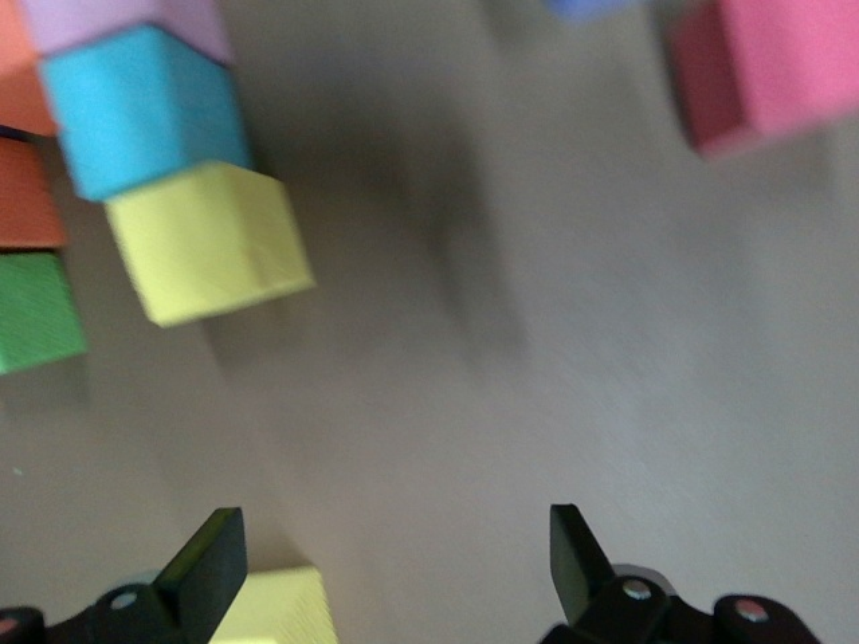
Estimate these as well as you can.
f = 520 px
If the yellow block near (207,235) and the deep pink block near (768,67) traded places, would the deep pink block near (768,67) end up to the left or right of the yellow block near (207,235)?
Left
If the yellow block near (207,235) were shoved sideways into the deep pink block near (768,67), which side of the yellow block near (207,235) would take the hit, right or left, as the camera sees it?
Right
